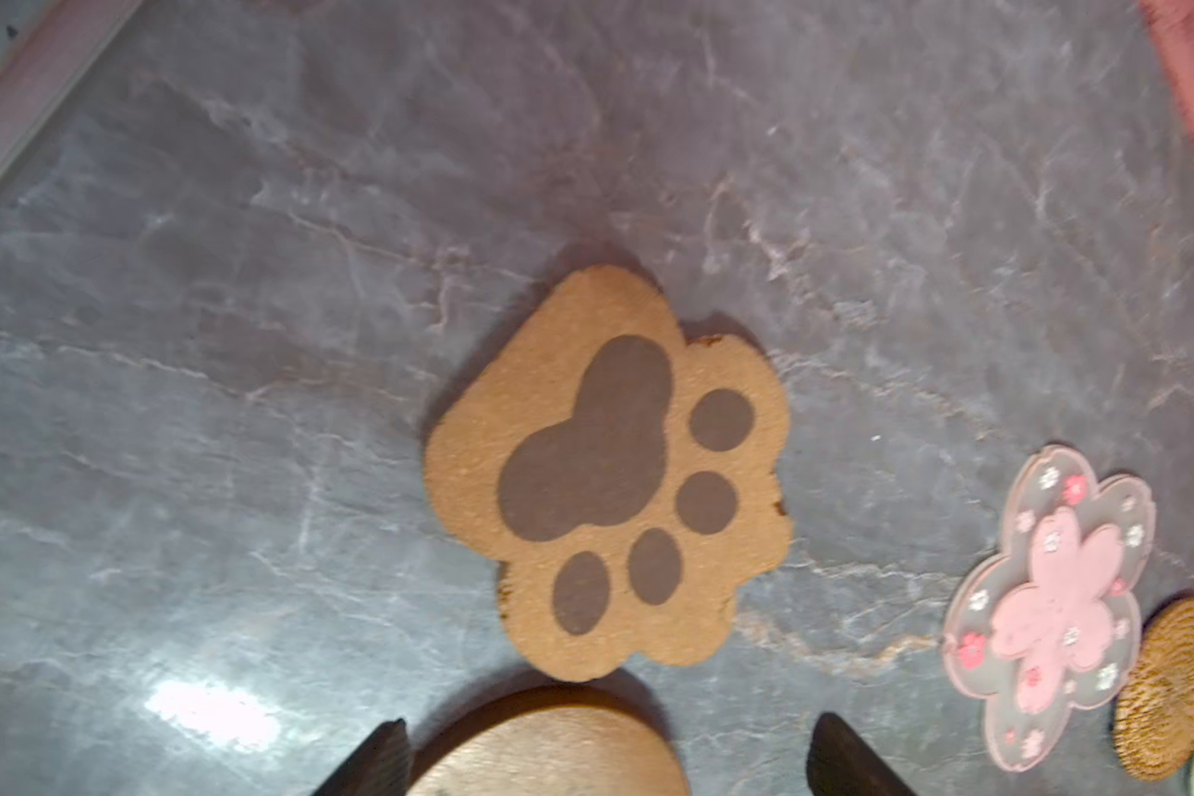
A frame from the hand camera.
the paw coaster @ (602, 454) real width: 110 millimetres
camera-nearest of the paw coaster @ (602, 454) and the rattan coaster @ (1175, 682): the paw coaster
